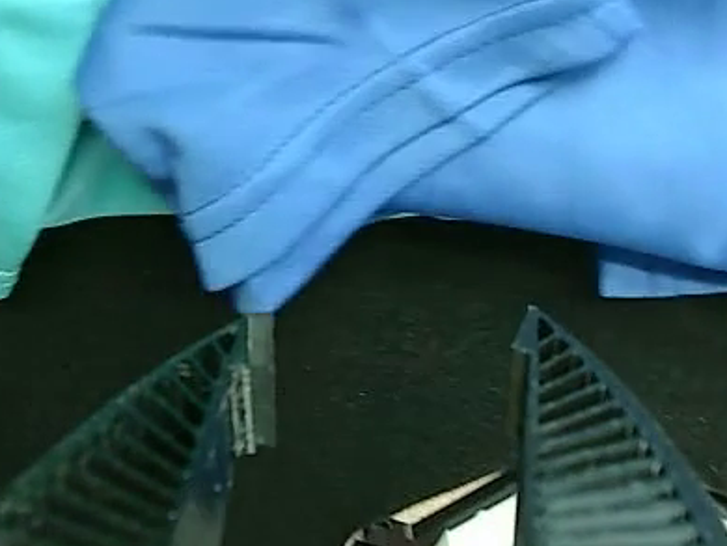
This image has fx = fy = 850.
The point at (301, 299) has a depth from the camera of 0.23 meters.
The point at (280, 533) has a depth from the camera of 0.27 meters.
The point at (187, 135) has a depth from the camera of 0.16 meters.
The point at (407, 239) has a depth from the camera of 0.22 meters.
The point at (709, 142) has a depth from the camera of 0.20 meters.
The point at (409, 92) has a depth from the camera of 0.17 meters.
